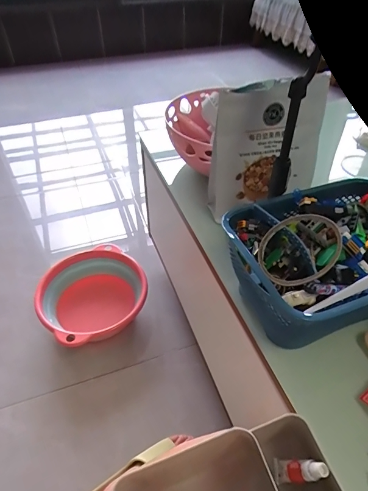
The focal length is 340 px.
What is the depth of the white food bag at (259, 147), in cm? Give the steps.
Edge pixels: (220, 91), (220, 223)
Actual size: about 20.3 cm
Size in the image = 223 - 91 = 132 px
Distance from the camera = focal length * actual size / size in the image = 340 * 20.3 / 132 = 52.3 cm
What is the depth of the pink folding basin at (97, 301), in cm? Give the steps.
Edge pixels: (40, 322), (143, 270)
Actual size: about 30.0 cm
Size in the image = sqrt((143 - 40)^2 + (322 - 270)^2) = 115 px
Distance from the camera = focal length * actual size / size in the image = 340 * 30.0 / 115 = 88.7 cm
